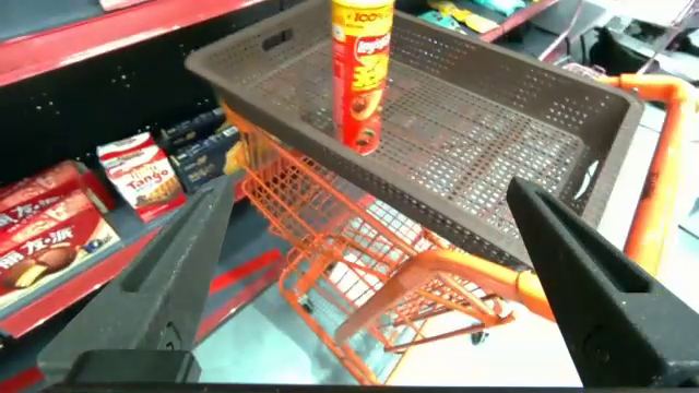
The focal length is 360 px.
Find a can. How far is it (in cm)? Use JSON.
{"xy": [363, 18], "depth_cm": 33.6}
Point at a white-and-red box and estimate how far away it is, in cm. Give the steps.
Pixel: (134, 162)
Edges: (124, 140), (161, 214)
Size in pixels = sqrt((161 - 124)^2 + (214 - 140)^2) = 83 px
Physical size: about 15.7 cm
Distance from the camera = focal length * physical size / size in pixels = 360 * 15.7 / 83 = 68.1 cm
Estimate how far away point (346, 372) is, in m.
1.005
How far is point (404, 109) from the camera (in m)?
0.539
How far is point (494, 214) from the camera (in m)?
0.425
